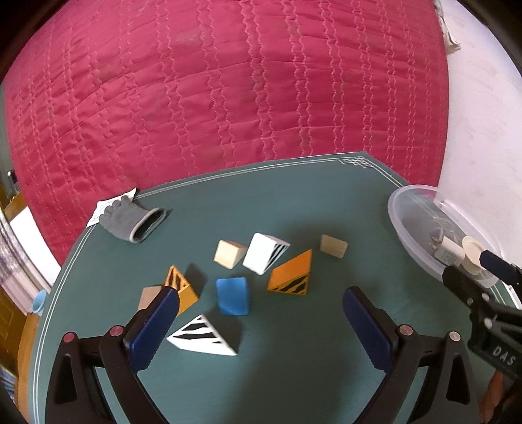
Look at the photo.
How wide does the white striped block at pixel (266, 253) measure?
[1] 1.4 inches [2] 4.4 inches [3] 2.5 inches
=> 1
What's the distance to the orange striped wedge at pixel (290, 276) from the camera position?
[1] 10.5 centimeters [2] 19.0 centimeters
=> 2
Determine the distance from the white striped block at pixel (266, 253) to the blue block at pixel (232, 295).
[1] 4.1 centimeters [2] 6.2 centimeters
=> 2
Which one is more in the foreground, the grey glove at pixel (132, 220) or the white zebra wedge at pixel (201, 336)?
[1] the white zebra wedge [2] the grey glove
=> 1
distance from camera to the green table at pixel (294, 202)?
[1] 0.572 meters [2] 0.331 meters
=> 2
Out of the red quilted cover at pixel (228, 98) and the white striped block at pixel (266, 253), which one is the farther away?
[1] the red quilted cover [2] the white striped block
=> 1
